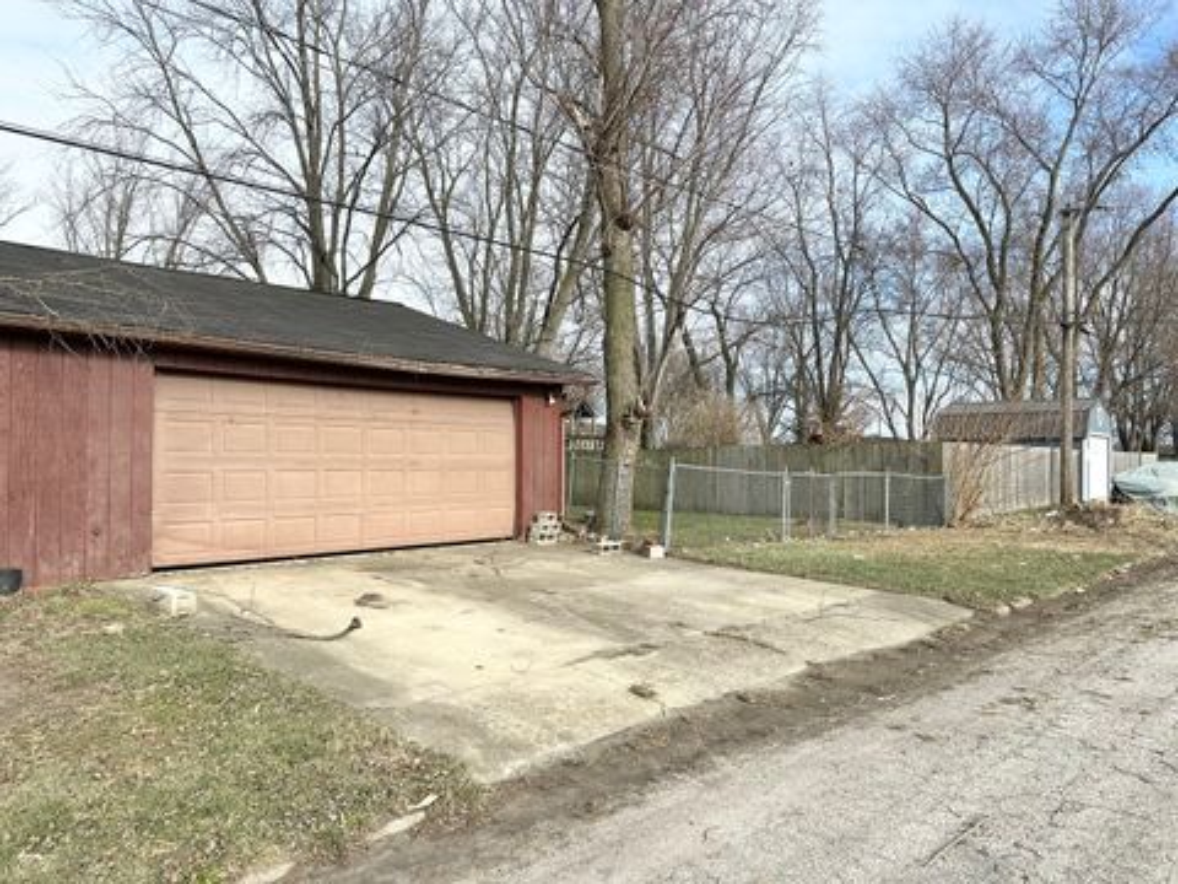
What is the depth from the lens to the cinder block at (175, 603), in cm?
817.2
